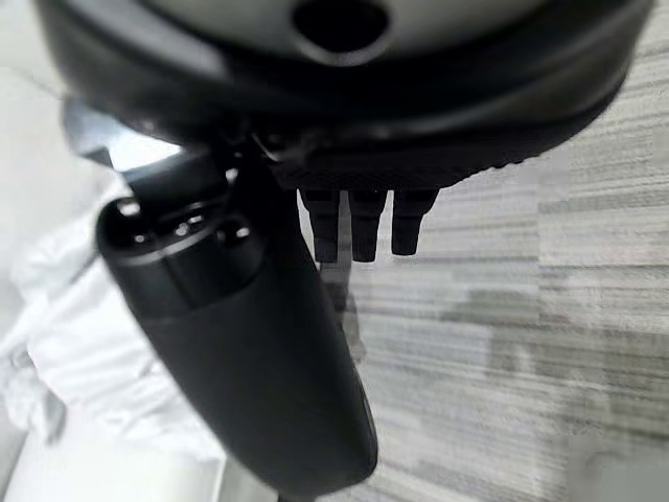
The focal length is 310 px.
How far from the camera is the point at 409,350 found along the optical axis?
688 millimetres

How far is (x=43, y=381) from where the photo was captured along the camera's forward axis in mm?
566

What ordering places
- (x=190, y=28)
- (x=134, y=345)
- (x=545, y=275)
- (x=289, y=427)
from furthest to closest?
(x=545, y=275)
(x=134, y=345)
(x=289, y=427)
(x=190, y=28)

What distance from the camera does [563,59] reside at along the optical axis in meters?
0.049

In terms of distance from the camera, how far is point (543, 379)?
54.8cm

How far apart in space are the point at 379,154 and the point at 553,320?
2.111 ft

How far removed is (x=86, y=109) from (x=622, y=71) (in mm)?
99

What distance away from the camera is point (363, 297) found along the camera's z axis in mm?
791

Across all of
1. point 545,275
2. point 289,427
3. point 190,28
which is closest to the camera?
point 190,28

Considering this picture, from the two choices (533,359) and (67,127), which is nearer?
(67,127)

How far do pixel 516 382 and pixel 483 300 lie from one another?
15.4 cm

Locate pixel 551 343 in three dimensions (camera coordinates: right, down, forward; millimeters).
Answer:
(382, 143, 555)

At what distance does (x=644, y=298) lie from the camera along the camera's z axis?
50.7 cm

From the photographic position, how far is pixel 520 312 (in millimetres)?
592

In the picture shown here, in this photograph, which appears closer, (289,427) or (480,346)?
(289,427)

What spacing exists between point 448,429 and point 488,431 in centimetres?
7.0

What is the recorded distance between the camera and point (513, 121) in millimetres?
55

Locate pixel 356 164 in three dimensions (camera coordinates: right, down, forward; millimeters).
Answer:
(5, -20, 66)

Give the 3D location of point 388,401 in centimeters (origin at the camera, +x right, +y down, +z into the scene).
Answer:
(12.0, 30.3, 68.8)

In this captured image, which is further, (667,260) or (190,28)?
(667,260)

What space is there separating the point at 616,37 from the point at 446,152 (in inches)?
1.12

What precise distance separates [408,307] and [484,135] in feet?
2.244

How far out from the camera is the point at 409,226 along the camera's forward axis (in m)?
0.157
